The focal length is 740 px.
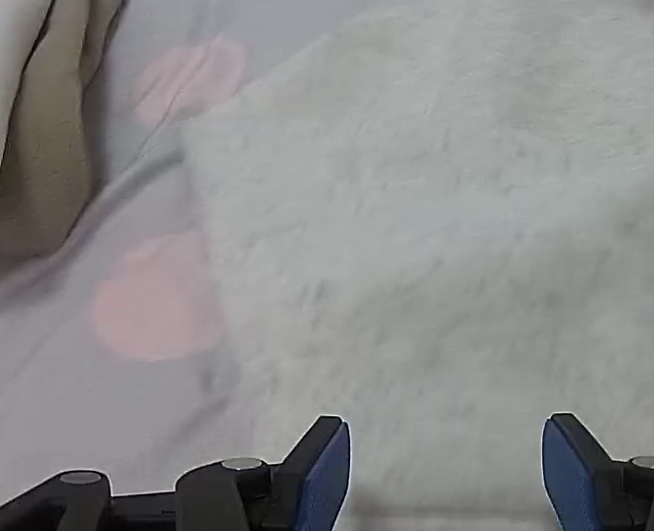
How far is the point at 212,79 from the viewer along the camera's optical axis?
40.5cm

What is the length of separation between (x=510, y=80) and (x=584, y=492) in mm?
262

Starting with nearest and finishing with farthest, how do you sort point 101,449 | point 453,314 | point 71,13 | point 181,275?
point 453,314, point 101,449, point 181,275, point 71,13

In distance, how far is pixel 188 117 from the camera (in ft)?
1.266

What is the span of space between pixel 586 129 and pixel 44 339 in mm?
267

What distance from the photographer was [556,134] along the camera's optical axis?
31.6 centimetres

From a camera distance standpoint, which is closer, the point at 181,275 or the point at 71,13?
the point at 181,275

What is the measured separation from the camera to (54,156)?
12.90 inches

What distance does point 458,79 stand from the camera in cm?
33.1

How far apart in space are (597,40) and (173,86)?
233mm

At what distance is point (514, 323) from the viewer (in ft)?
0.727

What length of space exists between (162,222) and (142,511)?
0.849 feet

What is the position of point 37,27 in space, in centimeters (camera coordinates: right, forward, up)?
(-16.4, 37.3, 12.9)

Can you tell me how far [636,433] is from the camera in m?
0.196

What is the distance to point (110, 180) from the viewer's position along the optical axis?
1.210ft

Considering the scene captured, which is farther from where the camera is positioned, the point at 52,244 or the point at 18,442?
the point at 52,244

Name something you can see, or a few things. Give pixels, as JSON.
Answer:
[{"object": "white sweatshirt", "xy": [495, 151]}]

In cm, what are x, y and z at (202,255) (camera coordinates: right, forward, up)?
(-5.6, 33.0, 0.4)
